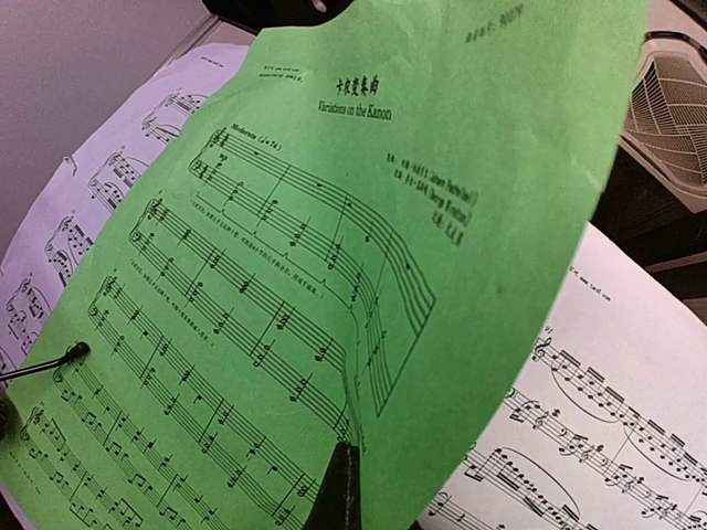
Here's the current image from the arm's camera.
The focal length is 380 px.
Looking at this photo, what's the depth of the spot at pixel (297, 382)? ~12 centimetres.
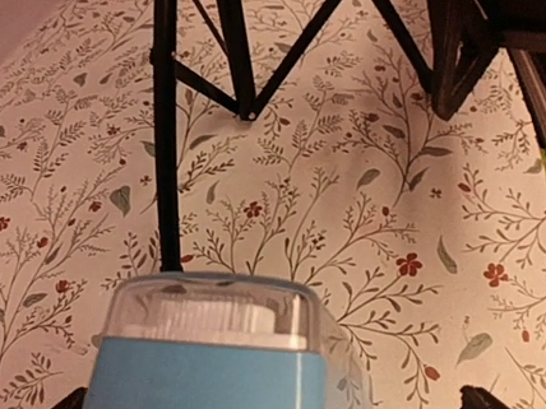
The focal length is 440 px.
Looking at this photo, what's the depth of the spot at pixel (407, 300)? ~27 centimetres.
